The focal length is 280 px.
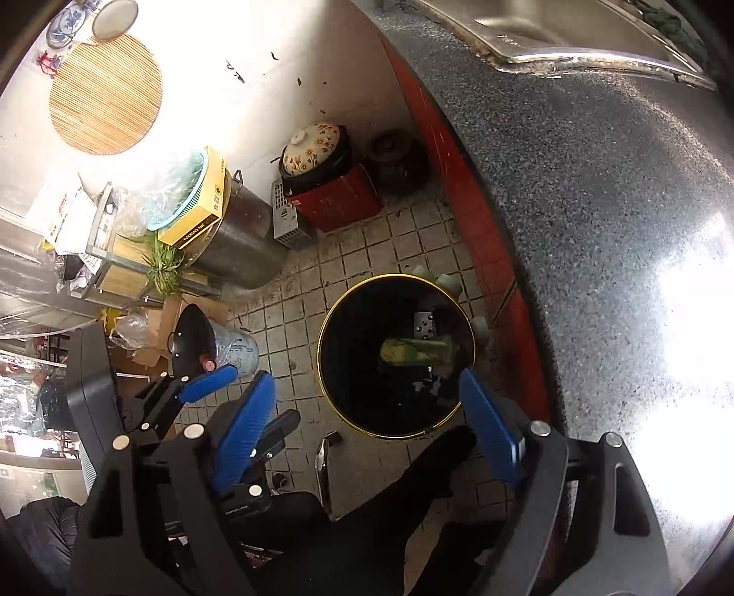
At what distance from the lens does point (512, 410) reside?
0.083 meters

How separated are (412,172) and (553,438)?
3.160ft

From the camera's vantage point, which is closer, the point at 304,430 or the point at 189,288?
the point at 304,430

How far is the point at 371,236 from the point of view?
1.040m

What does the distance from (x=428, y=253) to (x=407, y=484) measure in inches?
28.58

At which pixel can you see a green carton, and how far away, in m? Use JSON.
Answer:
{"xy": [415, 350], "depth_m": 0.566}

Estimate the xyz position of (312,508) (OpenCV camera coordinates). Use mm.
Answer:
(-105, 389, 412)

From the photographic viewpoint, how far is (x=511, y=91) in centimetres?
13.2

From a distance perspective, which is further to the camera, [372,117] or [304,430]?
[304,430]

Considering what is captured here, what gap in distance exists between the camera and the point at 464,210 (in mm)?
528

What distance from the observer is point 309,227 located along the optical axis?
1.063 m

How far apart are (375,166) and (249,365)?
0.899 m

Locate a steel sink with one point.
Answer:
(573, 27)

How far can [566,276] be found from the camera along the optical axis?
10.6cm

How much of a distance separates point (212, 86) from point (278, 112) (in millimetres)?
260

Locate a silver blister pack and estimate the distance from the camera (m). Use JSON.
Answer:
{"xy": [424, 327], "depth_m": 0.592}

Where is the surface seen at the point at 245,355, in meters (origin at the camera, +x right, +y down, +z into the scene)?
(-0.487, 0.218, 1.024)

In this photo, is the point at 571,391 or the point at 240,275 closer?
the point at 571,391

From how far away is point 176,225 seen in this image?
2.355 feet

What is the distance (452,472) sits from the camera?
75.2cm

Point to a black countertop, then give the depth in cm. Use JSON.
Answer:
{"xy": [596, 206], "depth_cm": 10.4}
